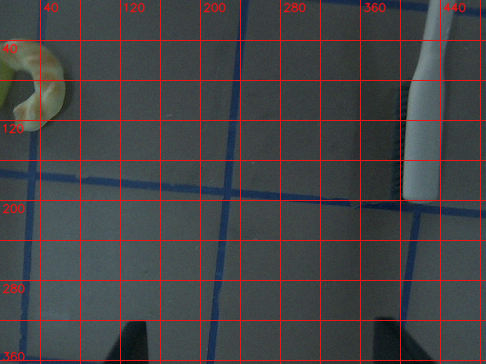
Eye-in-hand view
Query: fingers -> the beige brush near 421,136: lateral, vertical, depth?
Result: 19.0 centimetres to the right / 9.4 centimetres up / 25.2 centimetres forward
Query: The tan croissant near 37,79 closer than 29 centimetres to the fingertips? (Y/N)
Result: N
